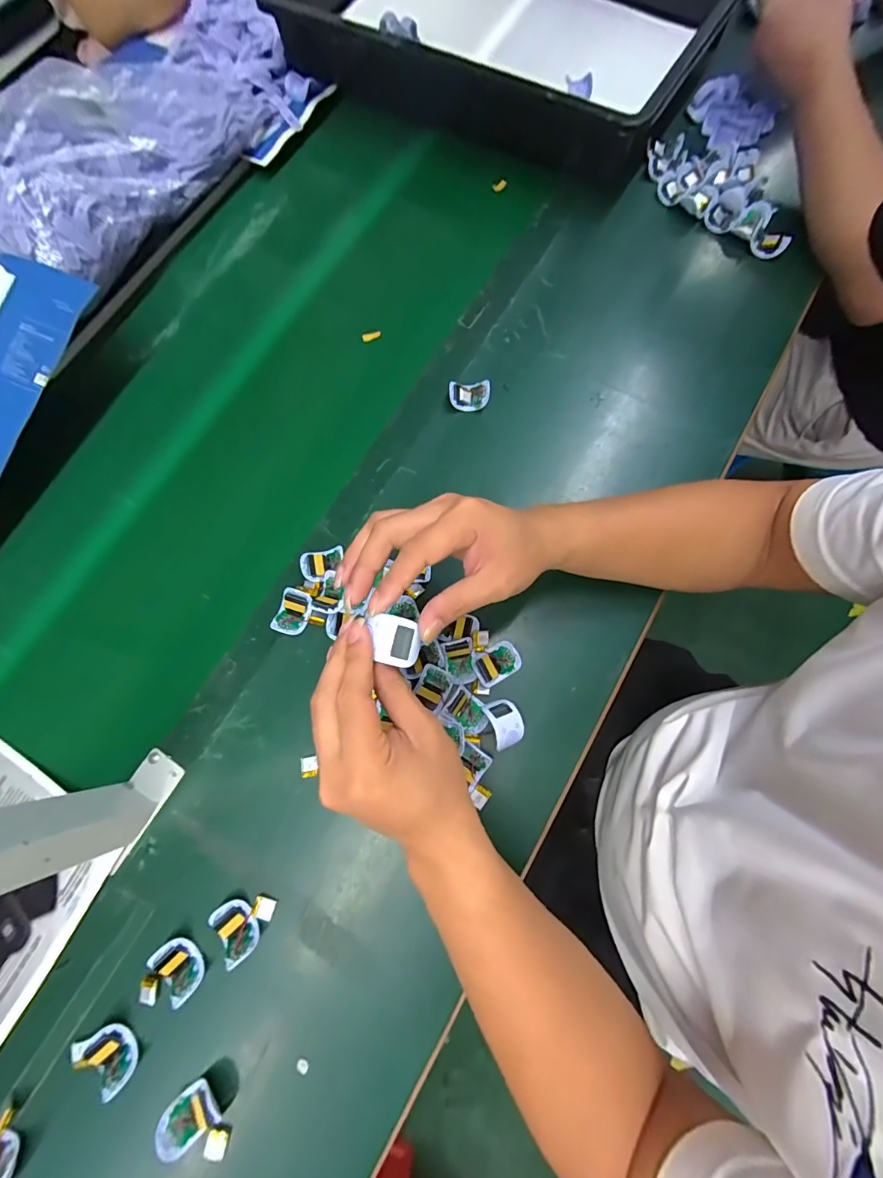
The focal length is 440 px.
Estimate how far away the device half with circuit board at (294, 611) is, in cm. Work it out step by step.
Opposite edges: (299, 587), (280, 634)
Real span ≈ 4.8 cm
Span in the image = √((299 − 280)² + (634 − 587)²) = 51 px
Distance from the camera = focal length × real span / span in the image = 440 × 4.8 / 51 = 41.4 cm
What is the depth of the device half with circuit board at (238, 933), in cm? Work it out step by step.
Opposite edges: (269, 896), (227, 970)
Real span ≈ 7.0 cm
Span in the image = √((269 − 227)² + (970 − 896)²) = 85 px
Distance from the camera = focal length × real span / span in the image = 440 × 7.0 / 85 = 36.2 cm
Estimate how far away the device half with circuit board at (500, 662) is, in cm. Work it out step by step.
Opposite edges: (476, 675), (518, 653)
Real span ≈ 4.4 cm
Span in the image = √((518 − 476)² + (675 − 653)²) = 47 px
Distance from the camera = focal length × real span / span in the image = 440 × 4.4 / 47 = 41.2 cm
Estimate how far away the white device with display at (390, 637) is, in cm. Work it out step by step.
Opposite edges: (393, 614), (393, 667)
Real span ≈ 3.3 cm
Span in the image = 667 − 614 = 53 px
Distance from the camera = focal length × real span / span in the image = 440 × 3.3 / 53 = 27.4 cm
